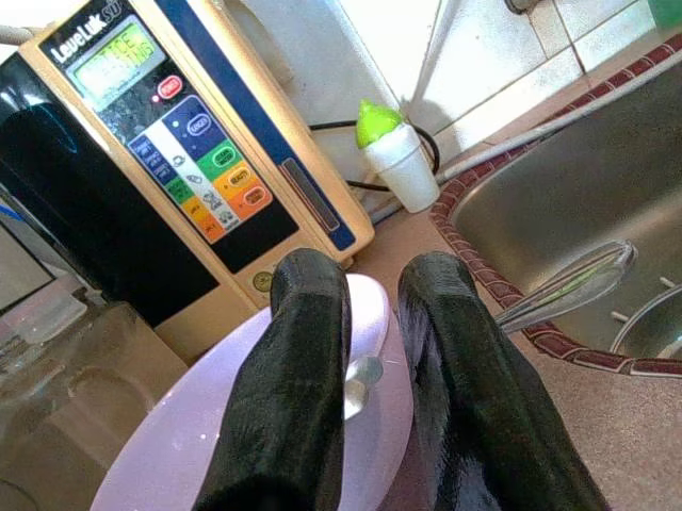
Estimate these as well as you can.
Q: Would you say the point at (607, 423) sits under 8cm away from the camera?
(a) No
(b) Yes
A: a
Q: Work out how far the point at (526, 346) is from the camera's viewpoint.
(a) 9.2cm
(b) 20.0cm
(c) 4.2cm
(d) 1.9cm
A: b
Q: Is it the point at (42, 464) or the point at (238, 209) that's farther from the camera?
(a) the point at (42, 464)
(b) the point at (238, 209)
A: b
